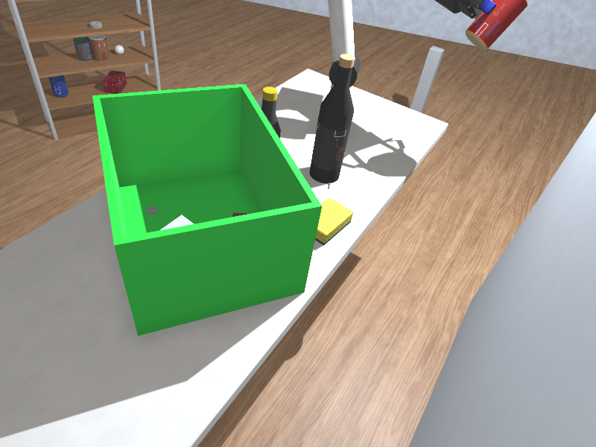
The camera is separated from the bottle located at (334,126) by 95 cm.
Between the spot at pixel (521,207) and the sponge located at (332,220), the more distant from the lens is the spot at pixel (521,207).
Between the spot at pixel (307,240) and the spot at pixel (553,170), the greater distance from the camera belongs to the spot at pixel (553,170).
The distance from the camera to the spot at pixel (341,89) is 91 cm.
From the viewpoint of this photo, the spot at pixel (291,94) is 137 cm away.
The depth of the spot at pixel (235,175) is 104 cm.
The camera is separated from the spot at pixel (171,163) by 97 cm.
